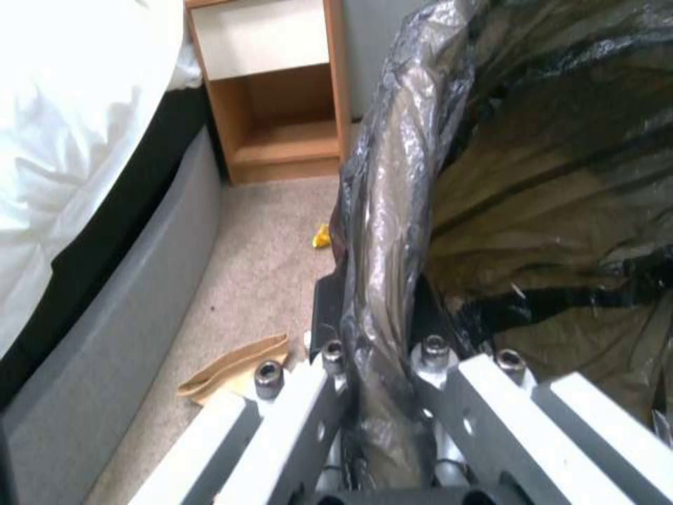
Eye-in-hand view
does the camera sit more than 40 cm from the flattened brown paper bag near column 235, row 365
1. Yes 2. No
1.

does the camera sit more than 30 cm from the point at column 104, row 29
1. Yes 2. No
1.

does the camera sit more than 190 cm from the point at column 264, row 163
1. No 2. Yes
1.

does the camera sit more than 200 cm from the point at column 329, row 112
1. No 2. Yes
1.

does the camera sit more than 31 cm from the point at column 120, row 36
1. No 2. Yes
2.

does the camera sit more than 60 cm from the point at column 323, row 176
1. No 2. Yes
2.

